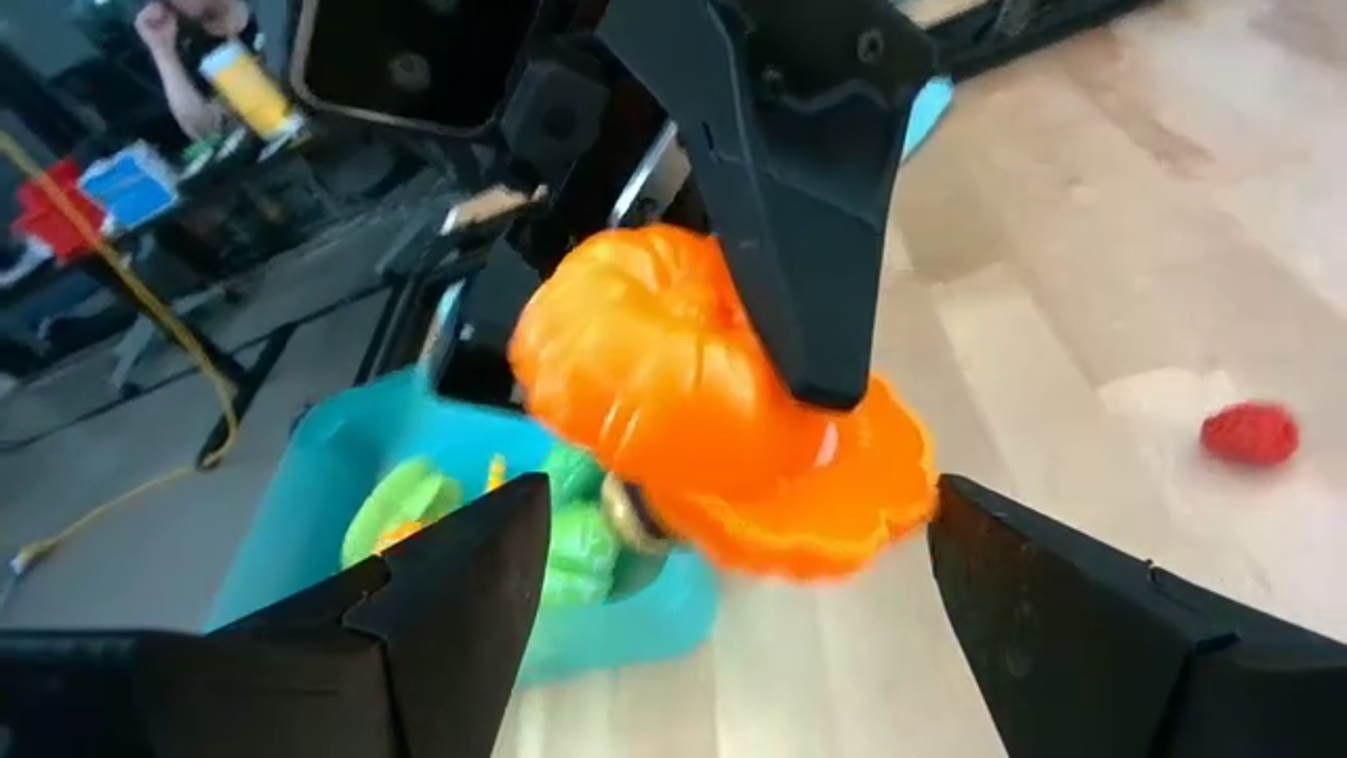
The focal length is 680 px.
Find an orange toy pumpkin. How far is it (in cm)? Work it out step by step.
Pixel: (788, 485)
Edge pixels: (556, 272), (883, 547)
Size in the image = sqrt((883 - 556)**2 + (547 - 272)**2) = 427 px
Physical size ~ 6.3 cm
Depth = focal length * physical size / size in the image = 680 * 6.3 / 427 = 10.0 cm
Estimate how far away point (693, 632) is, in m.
0.284
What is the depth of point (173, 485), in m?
2.444
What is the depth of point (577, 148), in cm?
15.5
